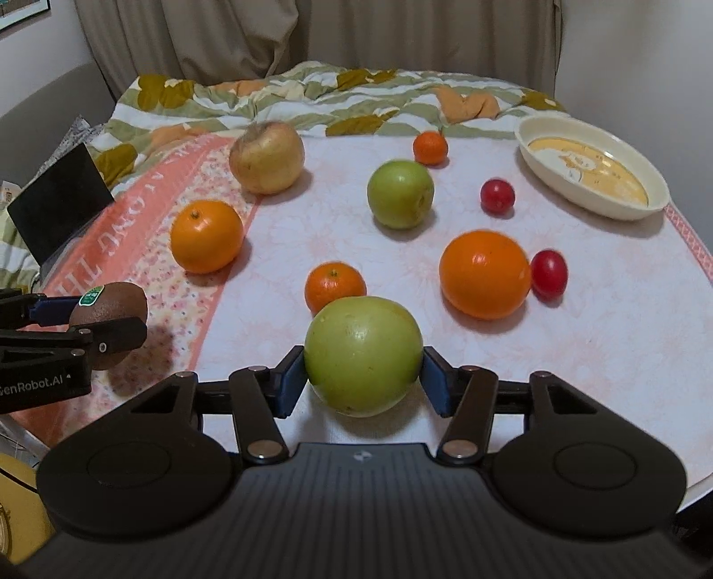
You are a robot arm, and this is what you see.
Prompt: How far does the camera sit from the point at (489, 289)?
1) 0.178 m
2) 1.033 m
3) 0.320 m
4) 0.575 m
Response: 1) 0.178 m

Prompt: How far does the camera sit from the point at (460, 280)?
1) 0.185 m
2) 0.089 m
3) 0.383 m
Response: 1) 0.185 m

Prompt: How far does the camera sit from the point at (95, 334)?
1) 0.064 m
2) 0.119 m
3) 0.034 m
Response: 2) 0.119 m

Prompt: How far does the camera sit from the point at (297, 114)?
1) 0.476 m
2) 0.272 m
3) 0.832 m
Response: 3) 0.832 m

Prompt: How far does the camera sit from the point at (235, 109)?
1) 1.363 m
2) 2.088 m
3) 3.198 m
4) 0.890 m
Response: 4) 0.890 m

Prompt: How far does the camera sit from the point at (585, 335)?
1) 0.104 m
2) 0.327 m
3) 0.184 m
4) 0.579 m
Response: 3) 0.184 m

